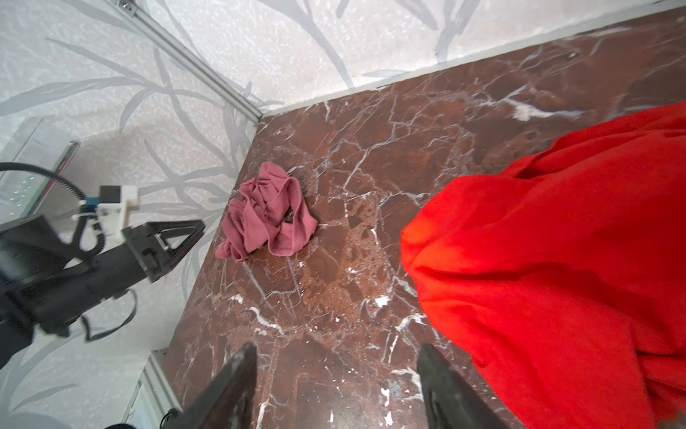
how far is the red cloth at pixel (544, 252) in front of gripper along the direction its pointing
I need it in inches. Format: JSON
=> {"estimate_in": 3.7}
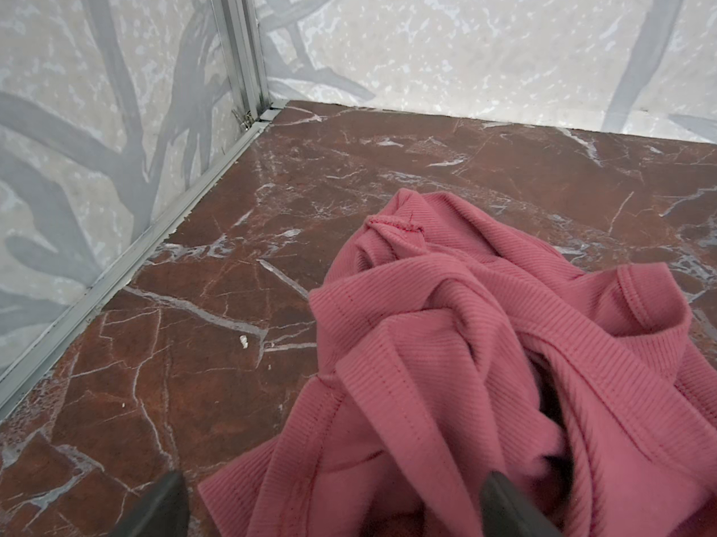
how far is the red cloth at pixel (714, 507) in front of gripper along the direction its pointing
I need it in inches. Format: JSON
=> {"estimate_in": 0.7}
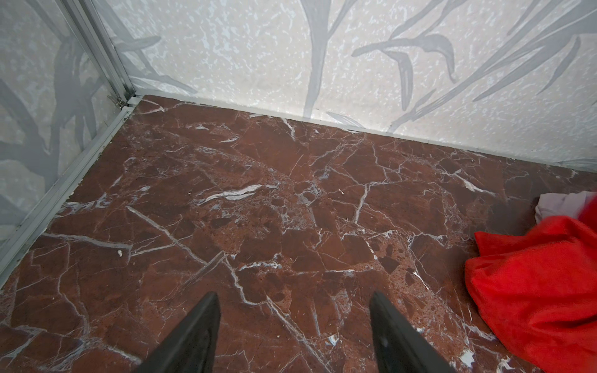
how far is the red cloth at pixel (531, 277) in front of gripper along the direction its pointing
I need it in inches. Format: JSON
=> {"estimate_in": 4.8}
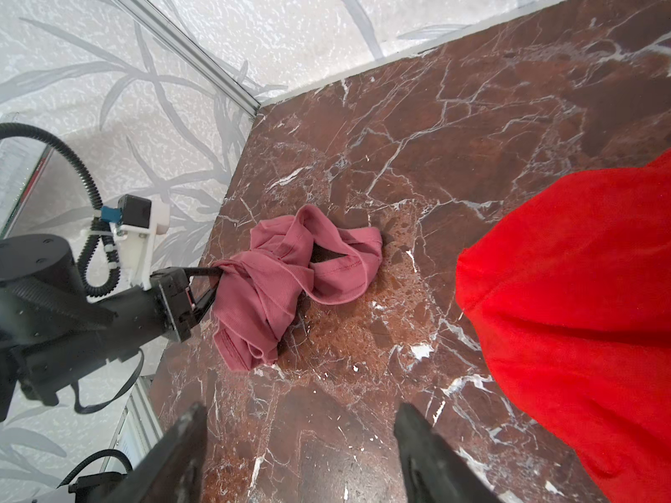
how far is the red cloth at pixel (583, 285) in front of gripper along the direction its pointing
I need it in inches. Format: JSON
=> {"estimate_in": 2.9}
